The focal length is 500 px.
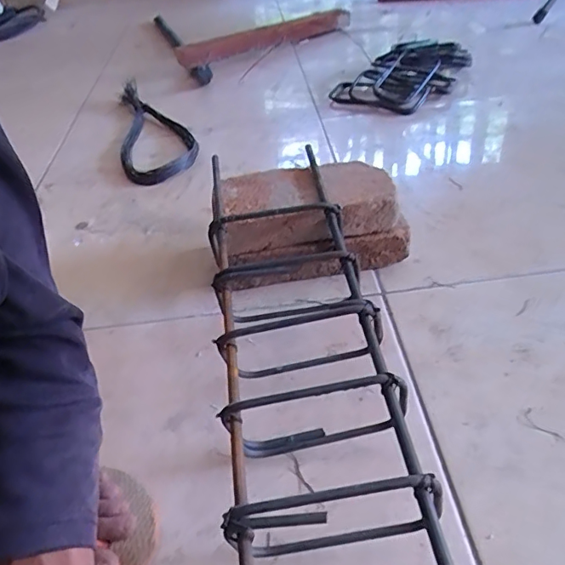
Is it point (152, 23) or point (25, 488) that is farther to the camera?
point (152, 23)

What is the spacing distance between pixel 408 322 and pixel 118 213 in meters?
0.457

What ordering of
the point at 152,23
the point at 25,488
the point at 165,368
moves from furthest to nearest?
the point at 152,23, the point at 165,368, the point at 25,488

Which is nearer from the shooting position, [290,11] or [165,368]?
[165,368]

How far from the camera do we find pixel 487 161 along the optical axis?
1.165 meters

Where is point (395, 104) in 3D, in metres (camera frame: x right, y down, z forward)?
(0.202, -0.319, 0.897)

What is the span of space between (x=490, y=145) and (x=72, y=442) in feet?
3.562

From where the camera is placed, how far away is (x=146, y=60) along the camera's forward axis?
122.9 centimetres

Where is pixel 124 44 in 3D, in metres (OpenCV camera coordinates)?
(-0.433, -0.652, 1.373)

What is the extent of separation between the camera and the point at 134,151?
0.871 meters

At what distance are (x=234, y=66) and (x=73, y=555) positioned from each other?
1.011 m

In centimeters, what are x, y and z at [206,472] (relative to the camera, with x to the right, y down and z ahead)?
(-6.6, 16.4, 43.2)

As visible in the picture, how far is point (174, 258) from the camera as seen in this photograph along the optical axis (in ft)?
2.205

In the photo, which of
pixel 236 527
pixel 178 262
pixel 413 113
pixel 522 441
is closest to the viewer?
pixel 236 527

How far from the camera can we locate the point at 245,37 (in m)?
1.094

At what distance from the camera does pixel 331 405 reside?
0.471 m

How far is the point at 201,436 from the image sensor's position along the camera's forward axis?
461 mm

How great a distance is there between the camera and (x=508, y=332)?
52.3 centimetres

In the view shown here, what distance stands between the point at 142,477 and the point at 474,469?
0.281 m

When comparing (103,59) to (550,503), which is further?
(103,59)

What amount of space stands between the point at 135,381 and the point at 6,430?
23.5cm

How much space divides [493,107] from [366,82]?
242mm

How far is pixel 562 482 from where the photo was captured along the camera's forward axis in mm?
399
